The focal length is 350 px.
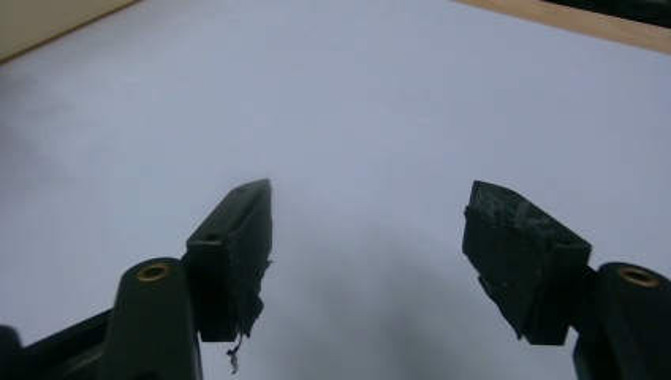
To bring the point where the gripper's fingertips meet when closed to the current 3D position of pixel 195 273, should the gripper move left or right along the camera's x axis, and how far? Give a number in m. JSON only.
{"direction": "left", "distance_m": 0.038}

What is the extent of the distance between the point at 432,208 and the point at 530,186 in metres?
0.068

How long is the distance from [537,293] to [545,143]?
209 mm

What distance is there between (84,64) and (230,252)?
35.0 centimetres

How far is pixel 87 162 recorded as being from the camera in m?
0.242

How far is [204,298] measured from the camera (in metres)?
0.072

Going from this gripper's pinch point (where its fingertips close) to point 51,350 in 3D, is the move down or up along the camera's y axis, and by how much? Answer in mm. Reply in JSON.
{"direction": "down", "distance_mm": 22}

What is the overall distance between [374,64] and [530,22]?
0.578 feet

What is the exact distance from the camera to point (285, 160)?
23.8 cm

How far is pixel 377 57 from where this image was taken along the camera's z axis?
310 millimetres

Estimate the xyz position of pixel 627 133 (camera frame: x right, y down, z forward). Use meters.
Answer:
(0.211, -0.040, 0.246)

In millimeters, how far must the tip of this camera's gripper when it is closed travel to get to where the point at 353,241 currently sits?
90

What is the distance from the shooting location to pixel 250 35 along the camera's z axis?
0.340 metres

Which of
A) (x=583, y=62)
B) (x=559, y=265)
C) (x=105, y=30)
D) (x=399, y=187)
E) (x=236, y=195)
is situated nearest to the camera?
(x=559, y=265)

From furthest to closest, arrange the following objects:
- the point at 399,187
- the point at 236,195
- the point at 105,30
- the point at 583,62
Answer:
the point at 105,30
the point at 583,62
the point at 399,187
the point at 236,195

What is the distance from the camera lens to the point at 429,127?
25.5cm

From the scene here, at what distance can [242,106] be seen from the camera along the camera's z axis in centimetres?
27.4

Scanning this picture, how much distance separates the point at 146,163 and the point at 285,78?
131 mm

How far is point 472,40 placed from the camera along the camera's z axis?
0.325m

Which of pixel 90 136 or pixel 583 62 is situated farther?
pixel 583 62

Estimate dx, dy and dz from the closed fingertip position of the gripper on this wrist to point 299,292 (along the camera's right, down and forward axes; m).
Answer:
(-0.027, 0.048, 0.069)

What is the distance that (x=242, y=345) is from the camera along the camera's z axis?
6.55 inches

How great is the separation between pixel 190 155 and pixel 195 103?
58 millimetres

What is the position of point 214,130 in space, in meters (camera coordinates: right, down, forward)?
(-0.091, -0.044, 0.259)

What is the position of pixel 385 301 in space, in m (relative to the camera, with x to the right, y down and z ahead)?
(0.026, 0.058, 0.178)

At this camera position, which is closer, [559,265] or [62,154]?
[559,265]
